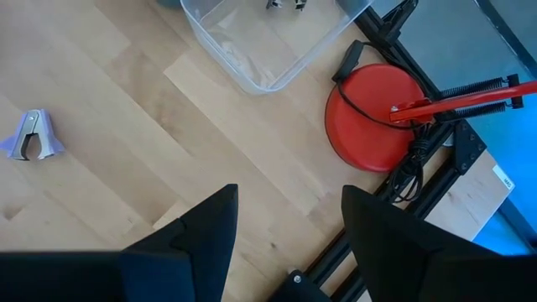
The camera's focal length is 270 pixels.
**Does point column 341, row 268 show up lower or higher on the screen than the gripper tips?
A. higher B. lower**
B

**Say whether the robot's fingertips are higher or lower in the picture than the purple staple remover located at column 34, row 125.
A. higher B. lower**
B

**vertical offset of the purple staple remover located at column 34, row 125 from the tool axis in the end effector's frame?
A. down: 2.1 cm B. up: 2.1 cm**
A

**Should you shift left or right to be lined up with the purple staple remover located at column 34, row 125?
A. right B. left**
B

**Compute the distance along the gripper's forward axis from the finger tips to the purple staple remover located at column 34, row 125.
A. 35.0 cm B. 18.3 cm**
B

